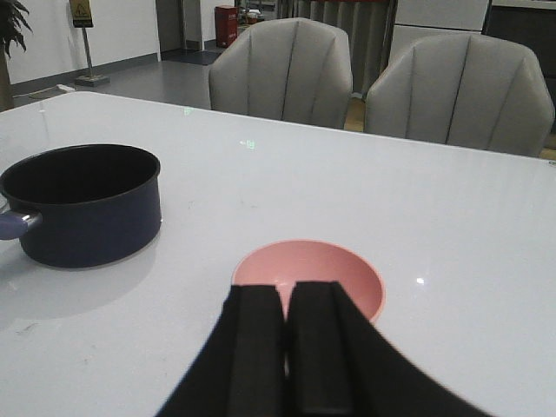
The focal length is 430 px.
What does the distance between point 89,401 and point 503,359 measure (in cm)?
34.8

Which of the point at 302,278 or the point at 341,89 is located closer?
the point at 302,278

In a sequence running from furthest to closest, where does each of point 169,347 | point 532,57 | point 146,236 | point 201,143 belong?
point 532,57 → point 201,143 → point 146,236 → point 169,347

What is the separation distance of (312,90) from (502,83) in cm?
54.4

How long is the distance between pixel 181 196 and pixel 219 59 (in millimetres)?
902

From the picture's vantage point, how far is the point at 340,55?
1316mm

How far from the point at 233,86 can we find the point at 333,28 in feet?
1.223

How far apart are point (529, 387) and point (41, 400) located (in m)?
0.390

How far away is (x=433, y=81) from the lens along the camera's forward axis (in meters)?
1.247

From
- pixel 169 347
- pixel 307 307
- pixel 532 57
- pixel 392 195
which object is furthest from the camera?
pixel 532 57

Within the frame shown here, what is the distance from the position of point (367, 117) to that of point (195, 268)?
0.901 metres

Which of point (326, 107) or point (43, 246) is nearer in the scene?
point (43, 246)

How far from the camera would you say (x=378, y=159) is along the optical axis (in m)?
0.788

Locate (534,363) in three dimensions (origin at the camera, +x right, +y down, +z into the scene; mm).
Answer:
(227, 145, 378)

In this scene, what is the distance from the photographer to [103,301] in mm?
428

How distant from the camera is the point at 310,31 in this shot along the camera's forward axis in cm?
139.0

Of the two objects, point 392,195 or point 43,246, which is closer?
point 43,246

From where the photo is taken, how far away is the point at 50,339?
1.258 ft

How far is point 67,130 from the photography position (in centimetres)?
86.4

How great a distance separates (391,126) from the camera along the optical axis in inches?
49.48

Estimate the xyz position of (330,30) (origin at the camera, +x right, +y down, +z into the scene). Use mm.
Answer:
(175, -535, 1372)

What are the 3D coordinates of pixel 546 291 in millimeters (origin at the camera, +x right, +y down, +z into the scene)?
(293, 101, 468)

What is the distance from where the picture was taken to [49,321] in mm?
402
